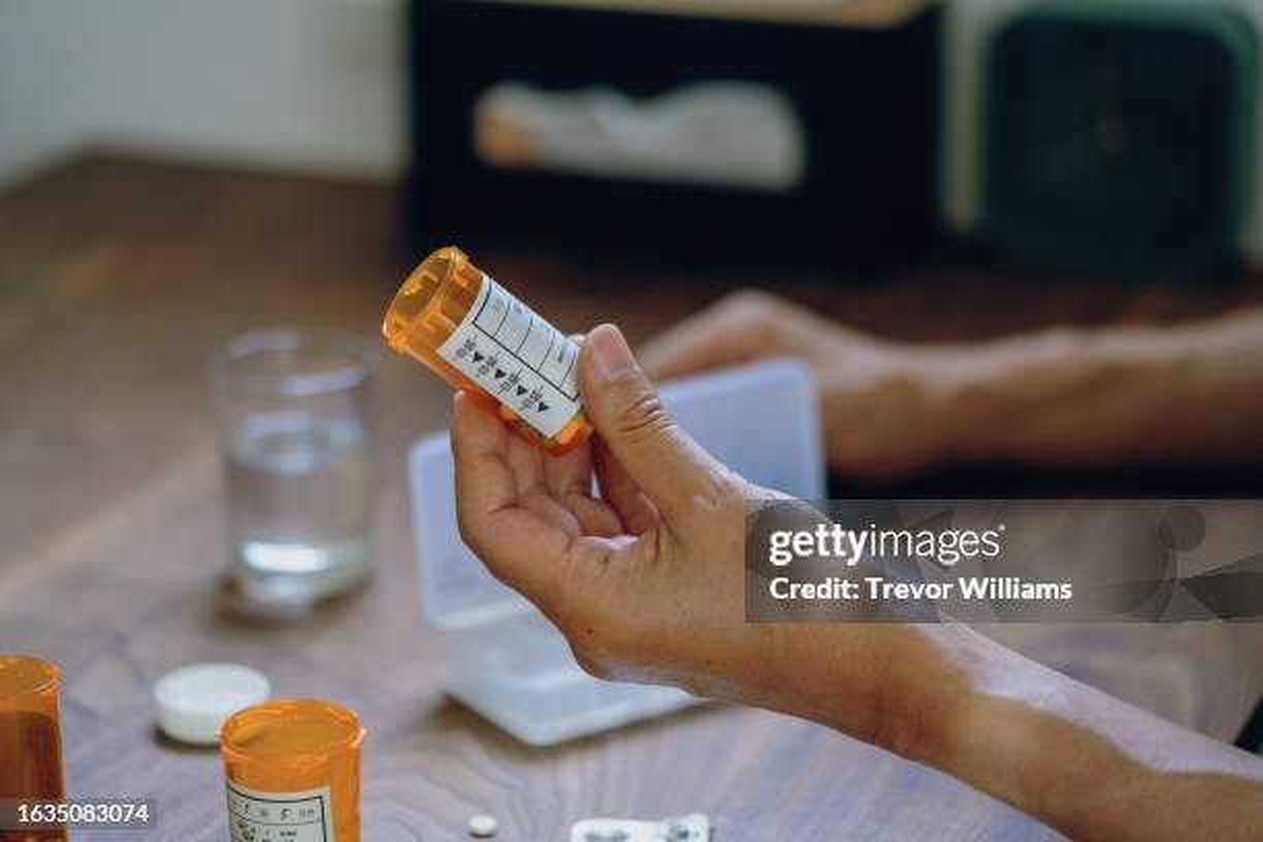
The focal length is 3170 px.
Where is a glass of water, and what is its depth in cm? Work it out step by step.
Location: (296, 461)
Edge pixels: (292, 329), (302, 605)
Apparent size = √((302 - 292)² + (605 - 329)²) = 276 px
Physical size ≈ 9.5 cm
Distance = focal length × physical size / apparent size = 3170 × 9.5 / 276 = 109.1 cm
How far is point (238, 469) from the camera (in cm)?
107.9
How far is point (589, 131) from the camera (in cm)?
141.0
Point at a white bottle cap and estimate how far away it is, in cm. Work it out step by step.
Location: (205, 698)
Edge pixels: (157, 717), (267, 679)
Apparent size = √((267 - 157)² + (717 - 679)²) = 116 px
Physical size ≈ 3.6 cm
Distance = focal length × physical size / apparent size = 3170 × 3.6 / 116 = 98.4 cm
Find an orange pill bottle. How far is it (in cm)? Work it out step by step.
Location: (490, 347)
Edge pixels: (409, 277), (589, 434)
Apparent size = √((589 - 409)² + (434 - 277)²) = 239 px
Physical size ≈ 6.5 cm
Distance = focal length × physical size / apparent size = 3170 × 6.5 / 239 = 86.2 cm
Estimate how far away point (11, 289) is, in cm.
136.7
